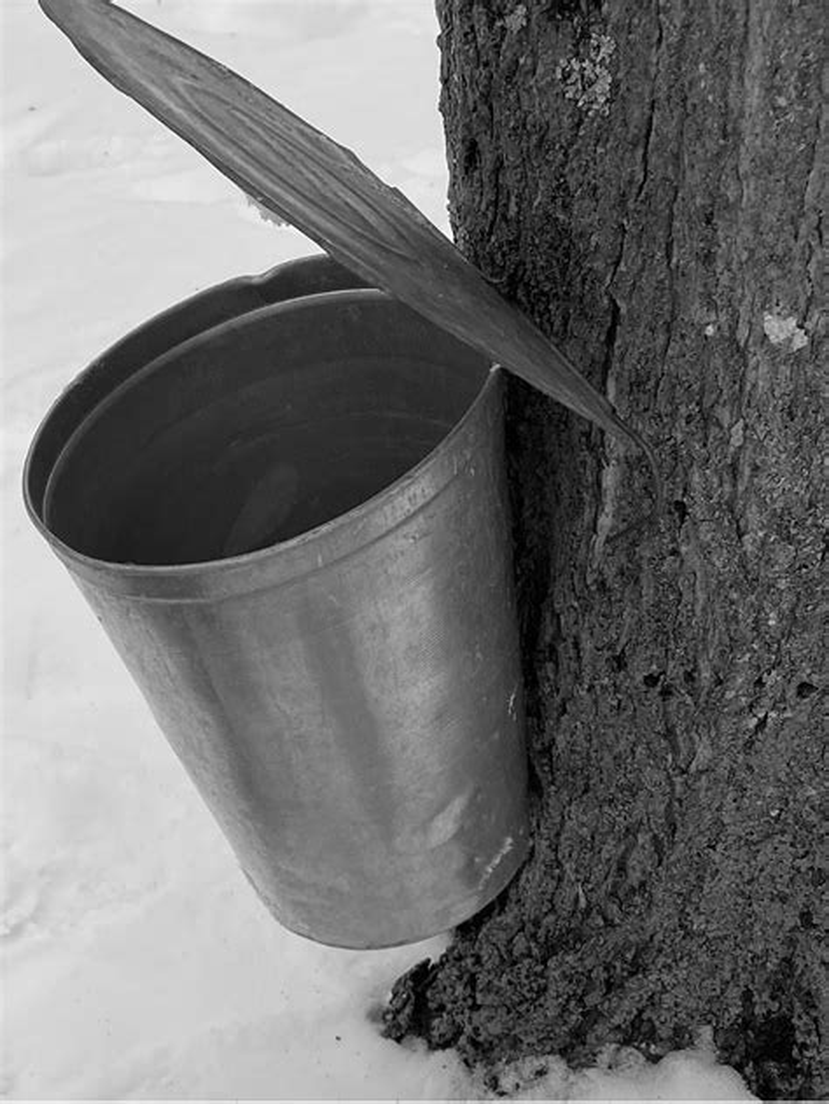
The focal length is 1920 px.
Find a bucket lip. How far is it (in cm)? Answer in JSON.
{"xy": [271, 550], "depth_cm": 94.0}
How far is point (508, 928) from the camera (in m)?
1.287
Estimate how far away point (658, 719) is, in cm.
112.8
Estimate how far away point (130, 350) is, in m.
1.152
